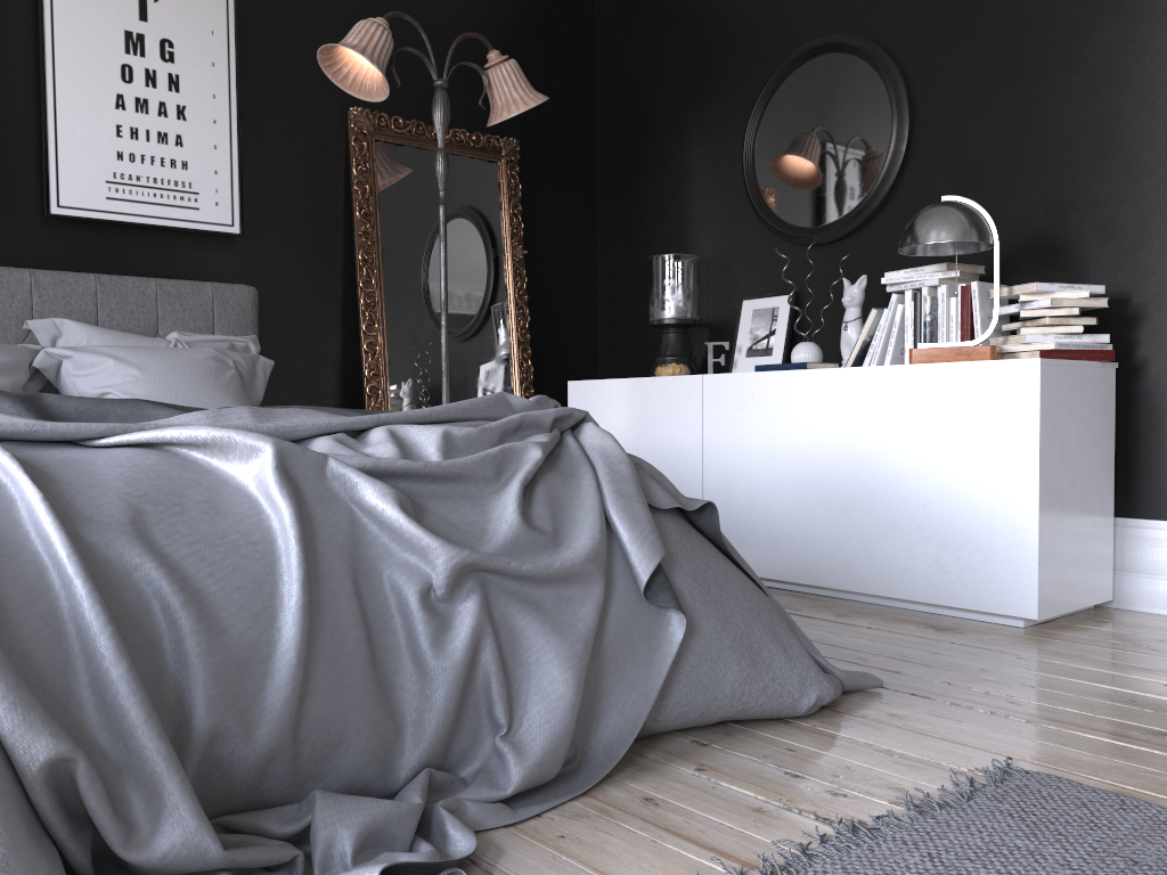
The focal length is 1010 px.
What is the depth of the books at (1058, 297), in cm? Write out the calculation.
Edge pixels: (1017, 299), (1091, 298)
True size ≈ 26.1 cm
Size in the image = √((1091 − 1017)² + (299 − 298)²) = 74 px
Depth = focal length × true size ÷ size in the image = 1010 × 26.1 ÷ 74 = 356.2 cm
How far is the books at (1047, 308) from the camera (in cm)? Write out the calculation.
Edge pixels: (1000, 309), (1108, 304)
True size ≈ 38.4 cm
Size in the image = √((1108 − 1000)² + (309 − 304)²) = 108 px
Depth = focal length × true size ÷ size in the image = 1010 × 38.4 ÷ 108 = 359.1 cm
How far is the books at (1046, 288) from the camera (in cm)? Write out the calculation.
Edge pixels: (999, 291), (1105, 287)
True size ≈ 37.3 cm
Size in the image = √((1105 − 999)² + (291 − 287)²) = 106 px
Depth = focal length × true size ÷ size in the image = 1010 × 37.3 ÷ 106 = 355.4 cm
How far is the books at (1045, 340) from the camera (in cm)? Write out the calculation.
Edge pixels: (994, 340), (1109, 340)
True size ≈ 41.1 cm
Size in the image = 1109 − 994 = 115 px
Depth = focal length × true size ÷ size in the image = 1010 × 41.1 ÷ 115 = 361.0 cm
